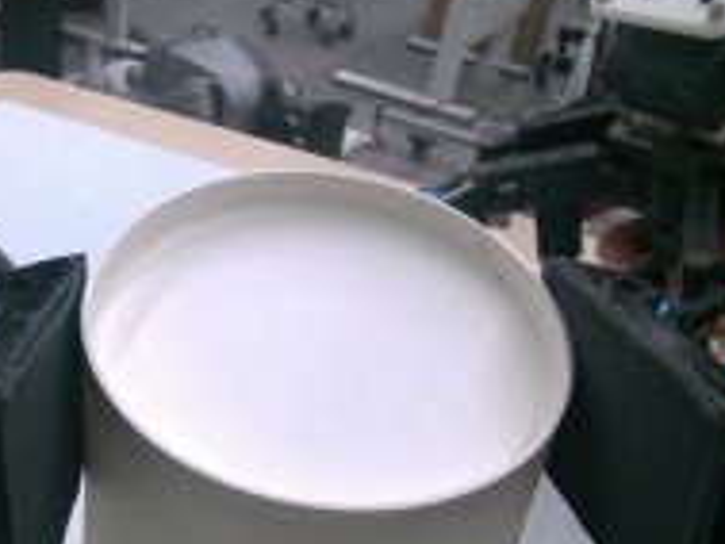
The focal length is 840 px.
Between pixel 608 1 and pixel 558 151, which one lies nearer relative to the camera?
pixel 608 1

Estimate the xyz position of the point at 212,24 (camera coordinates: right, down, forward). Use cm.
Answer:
(-57.8, -94.2, 316.5)

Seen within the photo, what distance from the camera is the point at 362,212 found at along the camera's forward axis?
11.4 centimetres

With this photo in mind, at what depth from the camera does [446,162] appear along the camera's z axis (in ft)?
7.92

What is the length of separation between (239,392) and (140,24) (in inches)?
125.72

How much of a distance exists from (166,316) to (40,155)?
0.51 meters

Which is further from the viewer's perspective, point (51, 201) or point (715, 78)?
point (51, 201)

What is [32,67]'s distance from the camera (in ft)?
4.49

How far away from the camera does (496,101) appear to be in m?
3.00

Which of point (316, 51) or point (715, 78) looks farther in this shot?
point (316, 51)

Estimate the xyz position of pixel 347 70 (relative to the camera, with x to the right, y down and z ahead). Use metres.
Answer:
(-0.067, -0.710, 3.003)

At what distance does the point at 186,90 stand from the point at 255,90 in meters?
0.17

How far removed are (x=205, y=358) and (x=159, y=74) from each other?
2.12 m

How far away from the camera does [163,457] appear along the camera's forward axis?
7.6 cm

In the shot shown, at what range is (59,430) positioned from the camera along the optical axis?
0.275ft

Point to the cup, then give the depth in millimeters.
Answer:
[308, 484], 78 millimeters

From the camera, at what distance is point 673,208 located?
0.31 metres

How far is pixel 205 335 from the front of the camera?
91 mm
